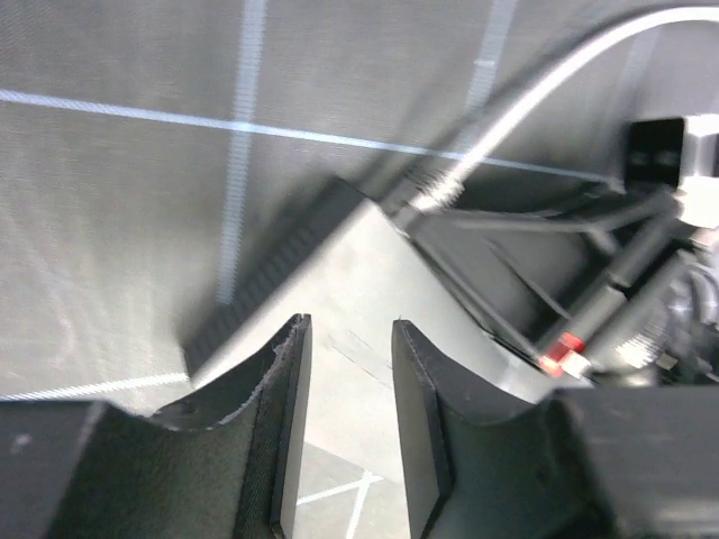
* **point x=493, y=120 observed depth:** 21 centimetres
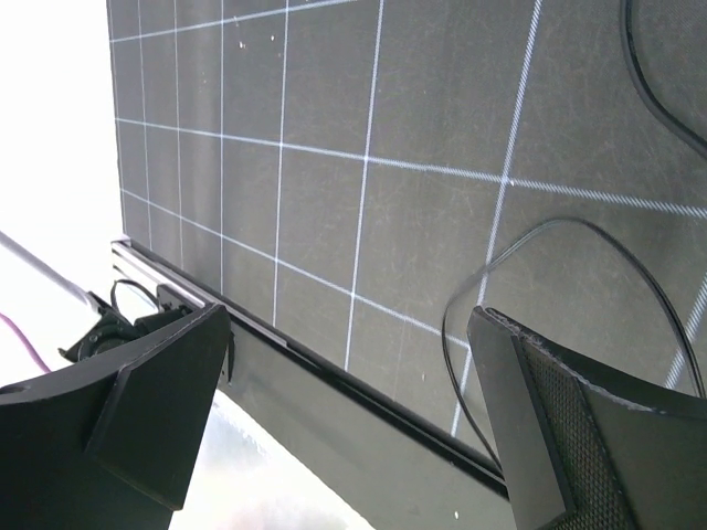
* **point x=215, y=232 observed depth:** 50 centimetres
